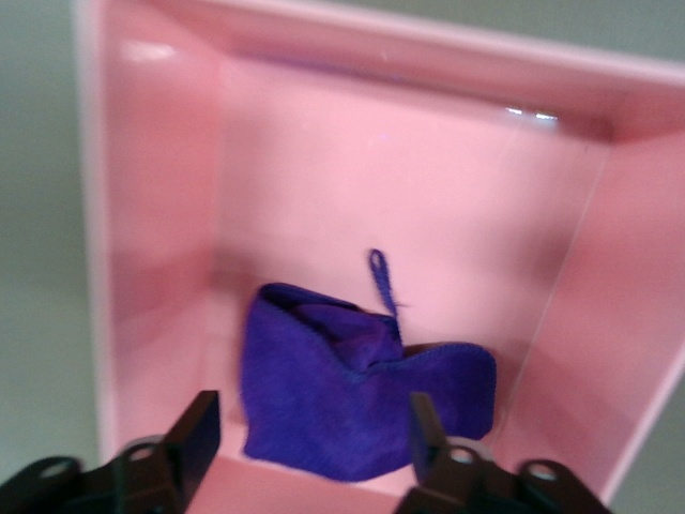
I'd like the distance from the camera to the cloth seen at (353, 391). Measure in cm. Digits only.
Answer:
24.4
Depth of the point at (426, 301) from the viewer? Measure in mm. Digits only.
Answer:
272
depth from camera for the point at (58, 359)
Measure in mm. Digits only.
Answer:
321
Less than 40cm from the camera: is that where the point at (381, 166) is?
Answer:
yes
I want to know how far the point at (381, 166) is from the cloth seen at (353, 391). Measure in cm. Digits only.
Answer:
13.3
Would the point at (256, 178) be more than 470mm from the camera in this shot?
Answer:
no
